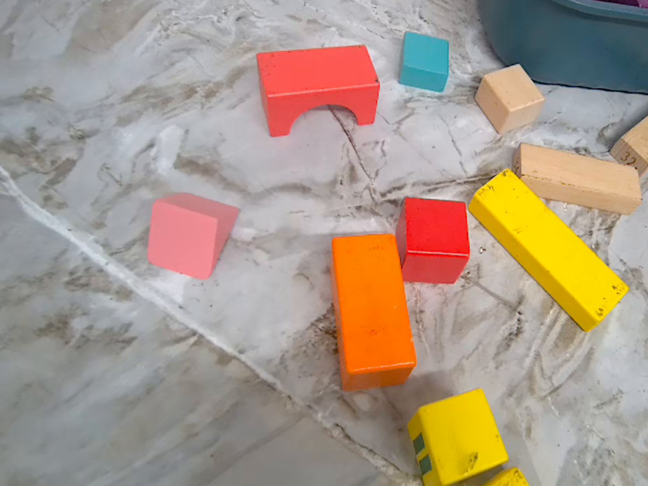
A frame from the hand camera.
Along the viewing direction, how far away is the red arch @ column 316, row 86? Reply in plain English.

Measured from the camera, the red arch @ column 316, row 86 is 242 mm away.

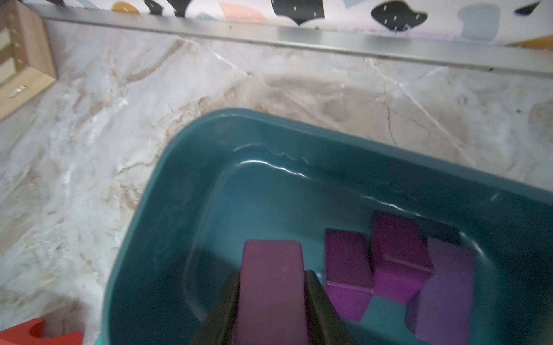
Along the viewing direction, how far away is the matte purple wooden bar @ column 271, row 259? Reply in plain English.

Measured from the camera, the matte purple wooden bar @ column 271, row 259 is 92 mm away.

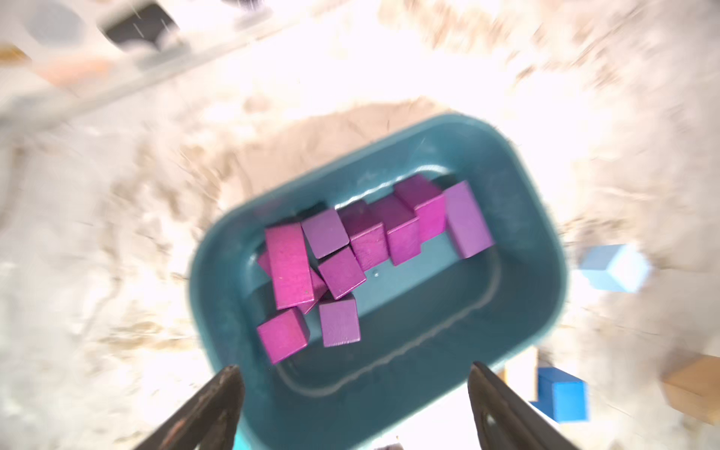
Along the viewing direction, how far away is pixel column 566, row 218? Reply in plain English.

Measured from the camera, pixel column 566, row 218 is 250 mm away.

